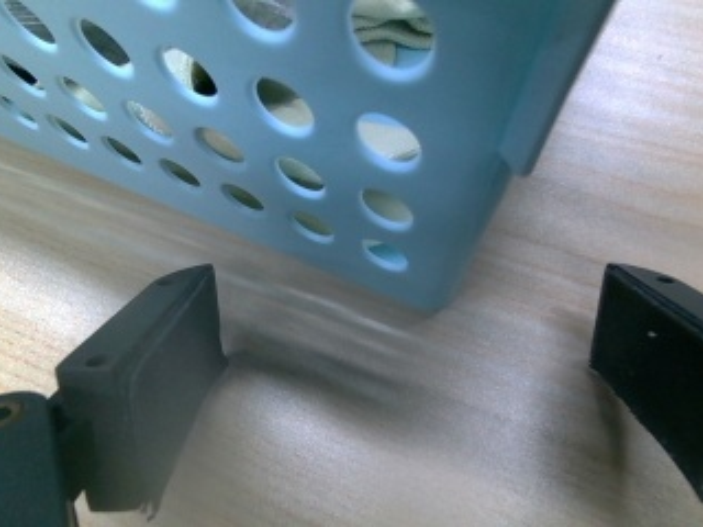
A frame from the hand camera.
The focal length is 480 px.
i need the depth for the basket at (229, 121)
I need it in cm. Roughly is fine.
7 centimeters
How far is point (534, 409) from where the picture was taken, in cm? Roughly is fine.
10 centimeters
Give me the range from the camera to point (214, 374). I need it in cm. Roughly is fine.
10 centimeters
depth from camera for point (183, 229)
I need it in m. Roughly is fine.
0.12 meters
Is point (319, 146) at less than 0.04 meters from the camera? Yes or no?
no
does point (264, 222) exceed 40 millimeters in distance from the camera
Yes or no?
yes
